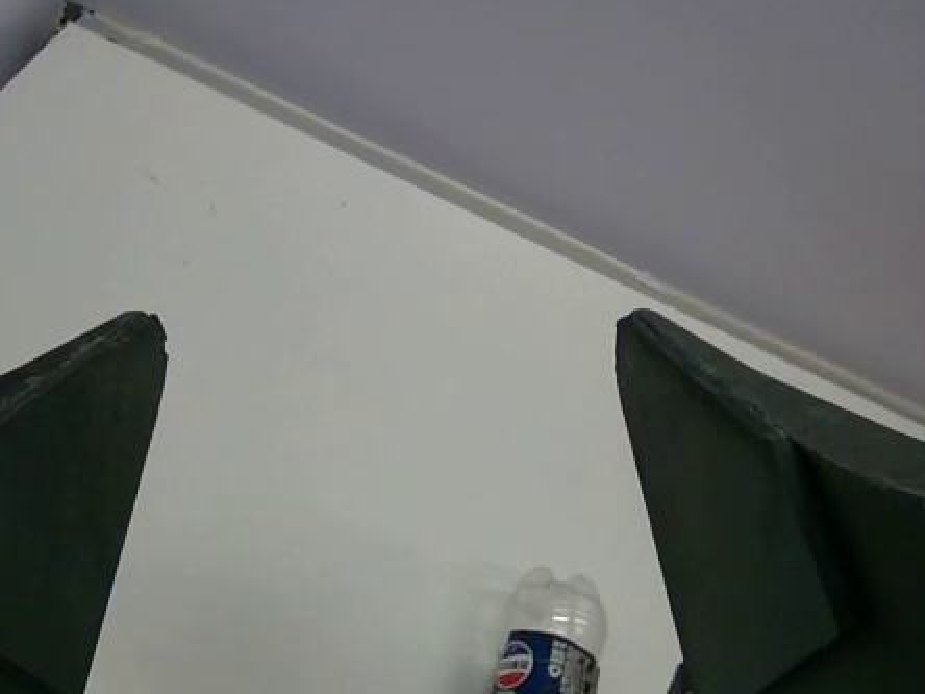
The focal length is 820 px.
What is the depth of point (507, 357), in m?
0.661
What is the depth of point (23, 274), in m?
0.517
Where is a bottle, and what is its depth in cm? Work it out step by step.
Position in the image: (548, 670)
Edges: (504, 644), (598, 664)
Apparent size = √((598 - 504)² + (664 - 644)²) = 96 px
Physical size ≈ 5.4 cm
Depth = focal length · physical size / apparent size = 820 · 5.4 / 96 = 46.1 cm
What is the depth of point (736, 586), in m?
0.097
